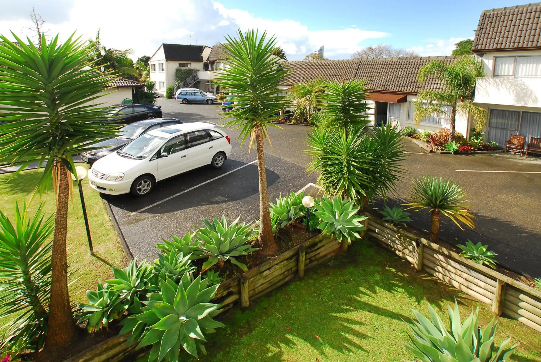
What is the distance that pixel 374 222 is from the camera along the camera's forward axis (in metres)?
7.42

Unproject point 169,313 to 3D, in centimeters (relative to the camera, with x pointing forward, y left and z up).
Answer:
(407, 126, -165)

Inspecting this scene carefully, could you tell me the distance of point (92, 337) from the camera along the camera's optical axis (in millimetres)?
4379

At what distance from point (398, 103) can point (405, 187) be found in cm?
1103

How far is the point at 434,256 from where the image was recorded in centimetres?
620

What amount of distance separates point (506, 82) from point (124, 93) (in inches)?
912

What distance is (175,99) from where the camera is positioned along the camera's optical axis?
38.9 meters

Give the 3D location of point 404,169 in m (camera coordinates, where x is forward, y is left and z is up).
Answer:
(11.55, -4.69, 0.40)

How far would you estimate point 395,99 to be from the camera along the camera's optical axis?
19.2 metres

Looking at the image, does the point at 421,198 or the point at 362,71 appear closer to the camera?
the point at 421,198

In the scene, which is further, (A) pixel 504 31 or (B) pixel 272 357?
(A) pixel 504 31

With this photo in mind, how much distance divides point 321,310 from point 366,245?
8.10 feet

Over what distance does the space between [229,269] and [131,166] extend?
522 centimetres

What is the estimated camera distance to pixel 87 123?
4172mm

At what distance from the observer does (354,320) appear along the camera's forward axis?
523cm

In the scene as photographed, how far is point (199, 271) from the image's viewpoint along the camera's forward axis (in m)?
5.67

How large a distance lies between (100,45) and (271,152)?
21855mm

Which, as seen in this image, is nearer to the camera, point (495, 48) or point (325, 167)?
point (325, 167)

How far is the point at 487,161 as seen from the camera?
1355cm

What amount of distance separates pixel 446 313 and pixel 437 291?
0.54m

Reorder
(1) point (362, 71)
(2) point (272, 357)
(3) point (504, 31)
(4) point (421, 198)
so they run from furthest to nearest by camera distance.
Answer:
1. (1) point (362, 71)
2. (3) point (504, 31)
3. (4) point (421, 198)
4. (2) point (272, 357)

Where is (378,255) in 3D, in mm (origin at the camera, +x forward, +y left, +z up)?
(7074, -2316, -1591)

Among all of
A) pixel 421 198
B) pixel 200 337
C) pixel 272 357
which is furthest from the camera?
pixel 421 198
